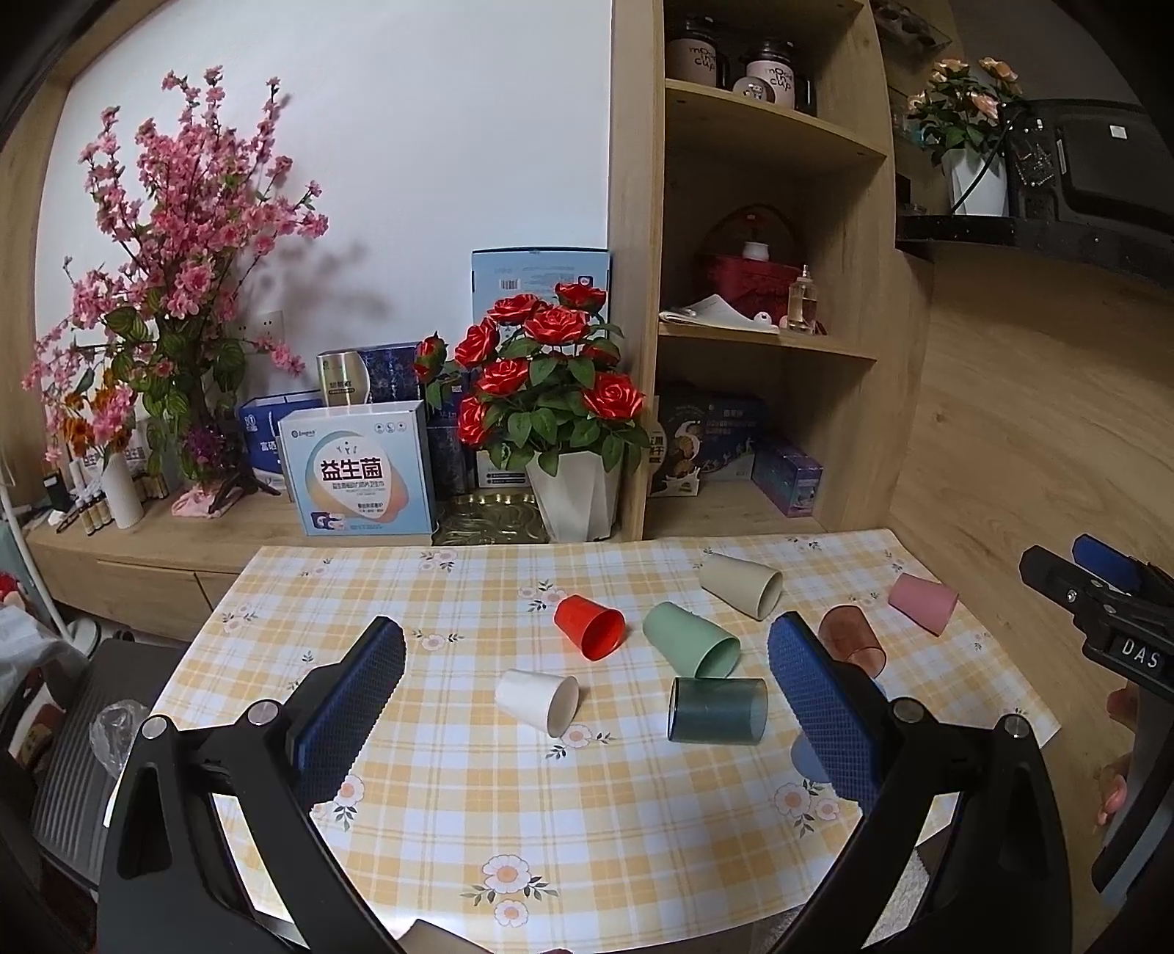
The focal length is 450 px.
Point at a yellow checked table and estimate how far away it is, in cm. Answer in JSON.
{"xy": [441, 808], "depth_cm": 31.9}
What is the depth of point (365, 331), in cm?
89.3
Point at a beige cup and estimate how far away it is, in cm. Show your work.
Position in the image: (742, 584)
Edge pixels: (728, 605), (749, 560)
Span in the image = sqrt((749 - 728)^2 + (605 - 560)^2) = 50 px
True span: about 6.6 cm
Depth = focal length * true span / span in the image = 450 * 6.6 / 50 = 59.4 cm
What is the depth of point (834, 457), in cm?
80.0
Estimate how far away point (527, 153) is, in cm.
76.0
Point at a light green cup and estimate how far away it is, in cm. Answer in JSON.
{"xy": [690, 639], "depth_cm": 45.8}
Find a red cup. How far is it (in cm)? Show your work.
Position in the image: (589, 626)
Edge pixels: (567, 595), (615, 649)
Span in the image = sqrt((615 - 567)^2 + (649 - 595)^2) = 72 px
True span: about 8.9 cm
Depth = focal length * true span / span in the image = 450 * 8.9 / 72 = 55.6 cm
